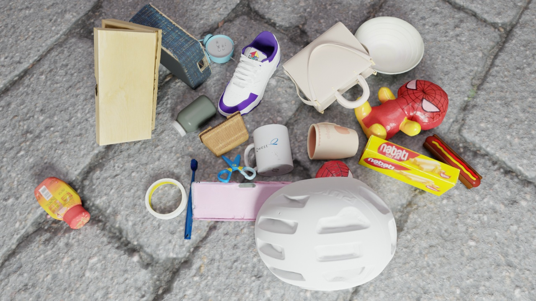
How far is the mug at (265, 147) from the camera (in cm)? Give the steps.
Opposite edges: (268, 124), (268, 176)
True size ≈ 12.2 cm
Apparent size = 176 - 124 = 52 px
Focal length ≈ 380 px
Distance from the camera = focal length × true size / apparent size = 380 × 12.2 / 52 = 89.2 cm
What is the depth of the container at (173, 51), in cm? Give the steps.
Opposite edges: (135, 14), (208, 77)
True size ≈ 24.2 cm
Apparent size = √((208 - 135)² + (77 - 14)²) = 96 px
Distance from the camera = focal length × true size / apparent size = 380 × 24.2 / 96 = 95.8 cm
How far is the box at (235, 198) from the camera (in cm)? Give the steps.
Opposite edges: (192, 183), (291, 182)
True size ≈ 22.0 cm
Apparent size = √((291 - 192)² + (183 - 182)²) = 99 px
Distance from the camera = focal length × true size / apparent size = 380 × 22.0 / 99 = 84.4 cm
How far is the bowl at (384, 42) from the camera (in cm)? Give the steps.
Opposite edges: (355, 37), (421, 37)
True size ≈ 17.2 cm
Apparent size = 421 - 355 = 66 px
Distance from the camera = focal length × true size / apparent size = 380 × 17.2 / 66 = 99.0 cm
